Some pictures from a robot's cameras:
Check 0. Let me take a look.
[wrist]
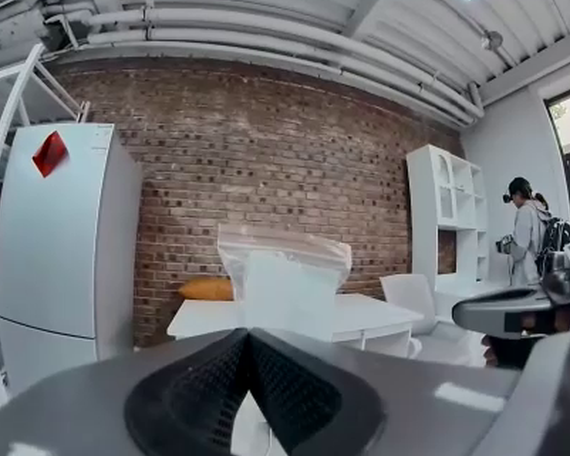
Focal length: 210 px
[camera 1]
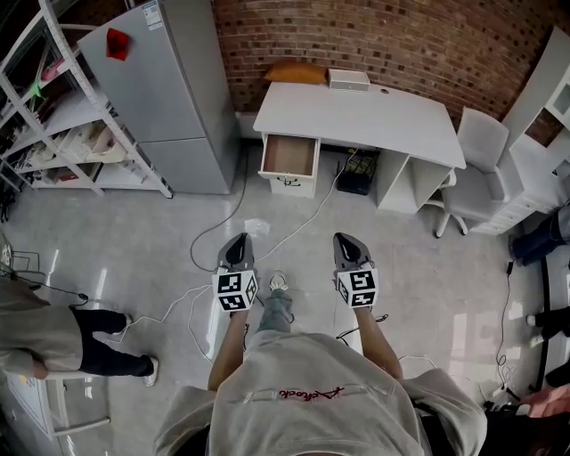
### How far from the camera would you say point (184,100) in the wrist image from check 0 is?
1.29 metres

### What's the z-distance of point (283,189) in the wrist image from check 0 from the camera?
1.49 metres

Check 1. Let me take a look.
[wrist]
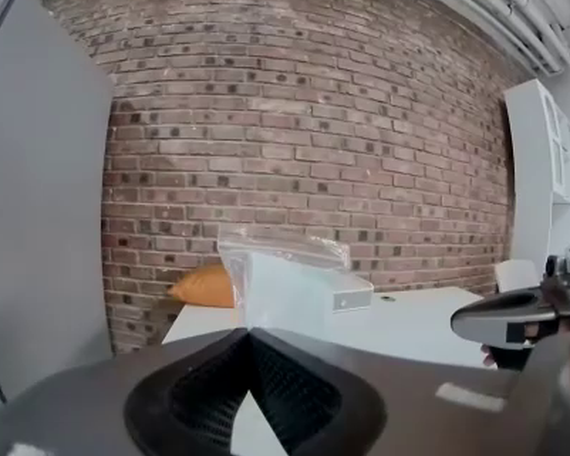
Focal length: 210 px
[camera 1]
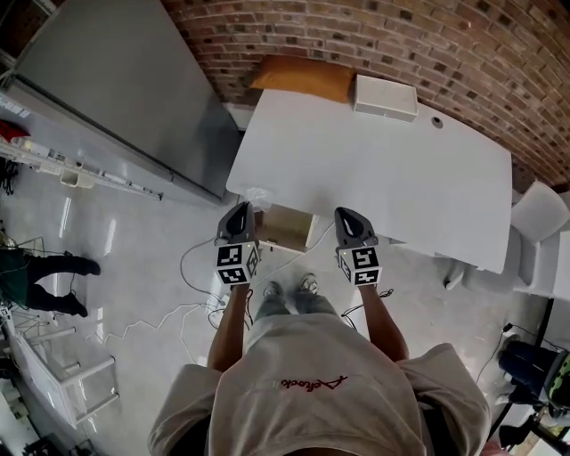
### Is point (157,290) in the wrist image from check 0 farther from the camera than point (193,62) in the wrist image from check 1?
yes

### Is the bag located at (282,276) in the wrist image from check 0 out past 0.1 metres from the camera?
yes

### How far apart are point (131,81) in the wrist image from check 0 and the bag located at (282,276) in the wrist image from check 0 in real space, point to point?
1.91 metres

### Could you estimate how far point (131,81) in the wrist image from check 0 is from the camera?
1.16 metres

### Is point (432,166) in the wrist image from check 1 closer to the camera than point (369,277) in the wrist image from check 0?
yes

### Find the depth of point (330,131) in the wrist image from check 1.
0.78 metres

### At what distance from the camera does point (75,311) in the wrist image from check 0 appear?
0.53 metres

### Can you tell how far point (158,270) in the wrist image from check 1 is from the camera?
0.69 metres

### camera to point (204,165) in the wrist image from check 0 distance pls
1.31 metres

